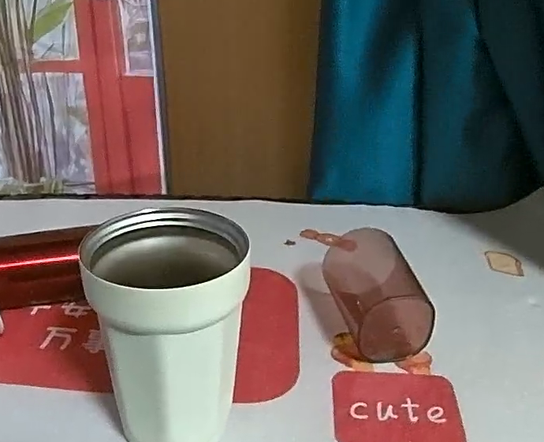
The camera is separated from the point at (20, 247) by 0.47 m.
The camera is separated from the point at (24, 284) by 0.46 m.
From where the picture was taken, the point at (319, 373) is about 0.43 m away.
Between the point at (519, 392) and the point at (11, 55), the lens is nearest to the point at (519, 392).
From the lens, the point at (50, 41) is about 0.80 m away.
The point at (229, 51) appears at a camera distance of 0.74 m.
